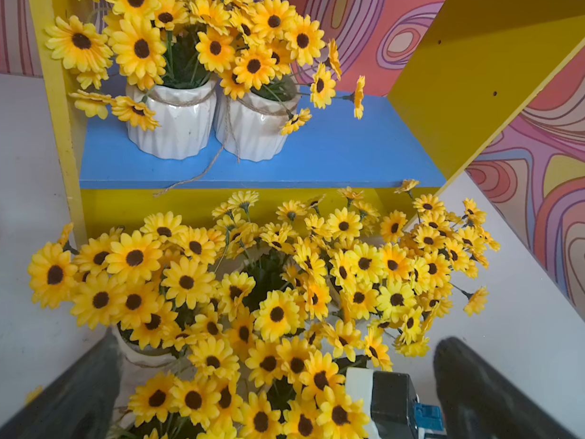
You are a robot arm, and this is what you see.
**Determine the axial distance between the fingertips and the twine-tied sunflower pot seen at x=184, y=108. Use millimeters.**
232 mm.

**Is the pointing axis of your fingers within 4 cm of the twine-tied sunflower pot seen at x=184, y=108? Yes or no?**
no

